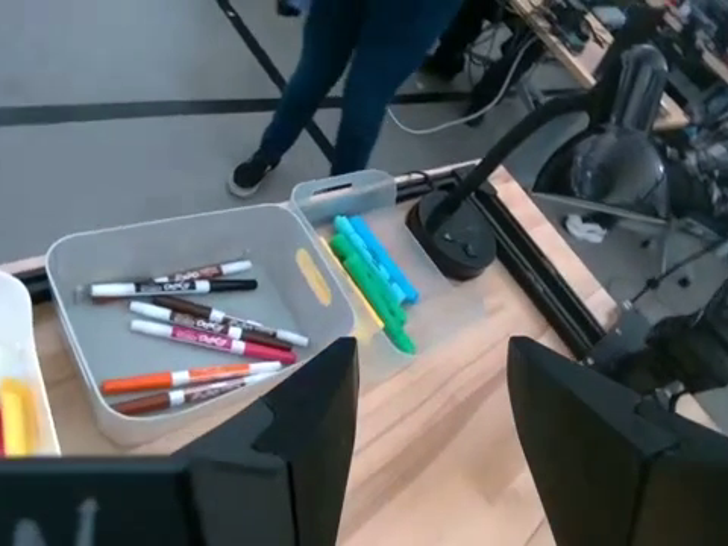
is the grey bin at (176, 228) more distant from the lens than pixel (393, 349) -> No
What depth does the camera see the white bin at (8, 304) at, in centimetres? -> I'd say 32.0 centimetres.
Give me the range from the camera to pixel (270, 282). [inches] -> I'd estimate 19.0 inches.
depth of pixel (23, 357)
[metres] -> The camera is 0.342 metres from pixel (23, 357).
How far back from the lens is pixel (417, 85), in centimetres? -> Somewhere near 275.6 centimetres.
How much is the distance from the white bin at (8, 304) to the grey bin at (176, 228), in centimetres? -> Straight line: 11.9 centimetres.
